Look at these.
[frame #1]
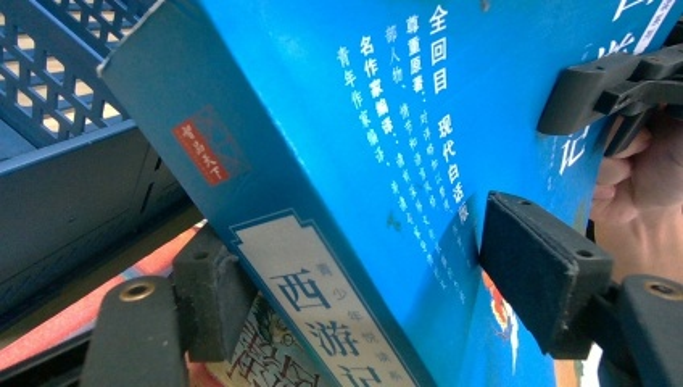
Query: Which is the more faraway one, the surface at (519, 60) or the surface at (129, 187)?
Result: surface at (129, 187)
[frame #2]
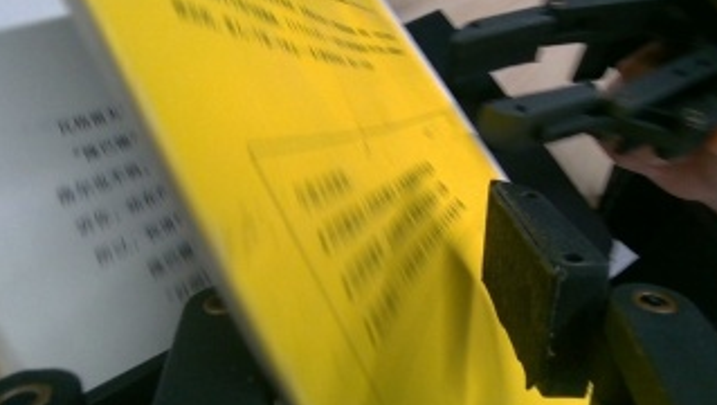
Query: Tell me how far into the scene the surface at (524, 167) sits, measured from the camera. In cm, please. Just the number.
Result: 21.9
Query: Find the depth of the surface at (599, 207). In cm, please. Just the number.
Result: 33.4
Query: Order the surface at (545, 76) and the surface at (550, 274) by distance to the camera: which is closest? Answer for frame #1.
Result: surface at (550, 274)
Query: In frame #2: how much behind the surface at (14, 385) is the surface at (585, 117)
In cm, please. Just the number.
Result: 10.5
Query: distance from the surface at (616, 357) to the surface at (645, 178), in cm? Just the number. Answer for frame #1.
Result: 20.5
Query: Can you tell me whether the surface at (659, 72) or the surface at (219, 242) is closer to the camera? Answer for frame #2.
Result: surface at (219, 242)
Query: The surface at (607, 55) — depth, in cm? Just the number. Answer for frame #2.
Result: 21.3
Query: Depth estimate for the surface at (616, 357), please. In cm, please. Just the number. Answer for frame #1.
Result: 6.0
